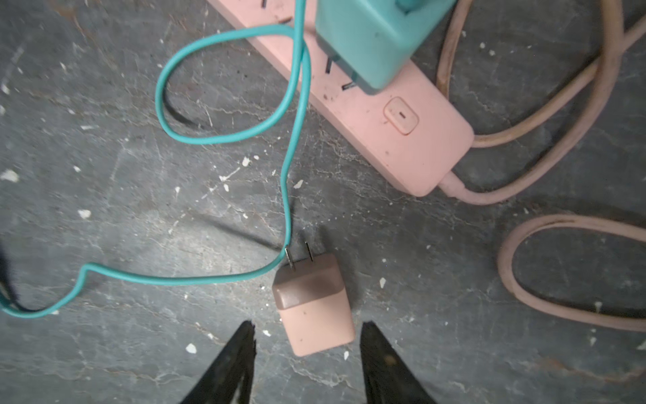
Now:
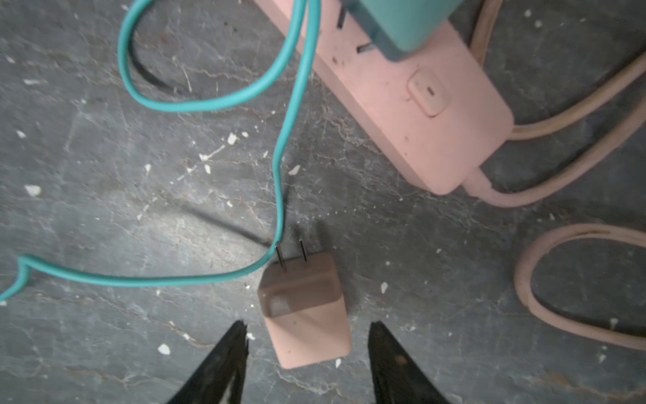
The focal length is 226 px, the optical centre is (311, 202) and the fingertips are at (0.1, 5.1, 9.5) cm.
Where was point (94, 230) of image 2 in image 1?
[132, 245]
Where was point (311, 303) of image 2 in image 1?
[318, 295]
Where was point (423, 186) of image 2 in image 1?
[405, 191]
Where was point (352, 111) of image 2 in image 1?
[343, 133]
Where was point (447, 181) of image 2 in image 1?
[424, 185]
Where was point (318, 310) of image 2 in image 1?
[325, 301]
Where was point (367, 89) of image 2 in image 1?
[352, 116]
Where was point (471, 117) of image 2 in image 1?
[438, 132]
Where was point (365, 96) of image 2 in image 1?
[351, 122]
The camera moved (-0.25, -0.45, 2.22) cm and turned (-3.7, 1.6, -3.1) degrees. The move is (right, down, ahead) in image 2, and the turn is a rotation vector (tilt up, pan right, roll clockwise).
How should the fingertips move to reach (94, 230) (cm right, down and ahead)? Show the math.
Same point in image 1: (132, 245)
Lens distortion: small
Corrected for the turn = (132, 245) rotated by (3.7, -1.6, 3.1) degrees = (121, 221)
Parallax in x = 121 - 94 = 27 px
Pixels from centre = 121 - 311 = -190 px
Depth = (focal length * move right - pixels from centre * move ahead) / parallax = (226 * (-0.25) - (-190) * 2.22) / 27 = (-56.5 - (-421.8)) / 27 = 365.3 / 27 = 13.5 cm
Right of the camera = (x - centre x) * depth / focal length = (94 - 311) * 13.5 / 226 = -13.0 cm
Down from the camera = (y - centre y) * depth / focal length = (230 - 202) * 13.5 / 226 = 1.7 cm
From the fingertips = (right, down, depth) - fingertips = (-13.0, 1.7, 13.5) - (0.1, 5.1, 9.5) = (-13.1, -3.4, 4.0) cm
If I closed now, would that point be between the fingertips? no
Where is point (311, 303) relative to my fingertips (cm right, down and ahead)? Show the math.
Same point in image 1: (318, 295)
Lens distortion: small
Corrected for the turn = (318, 295) rotated by (3.7, -1.6, 3.1) degrees = (307, 278)
Parallax in y = 278 - 303 = -25 px
Pixels from centre = 278 - 202 = 76 px
Depth = (focal length * move down - pixels from centre * move ahead) / parallax = (226 * (-0.45) - 76 * 2.22) / (-25) = (-101.7 - 168.72) / (-25) = -270.42 / (-25) = 10.8 cm
Right of the camera ~ 0.0 cm
Down from the camera ~ 4.5 cm
From the fingertips = (right, down, depth) - fingertips = (0.0, 4.5, 10.8) - (0.1, 5.1, 9.5) = (-0.1, -0.6, 1.3) cm
If I closed now, would that point be between the fingertips? maybe
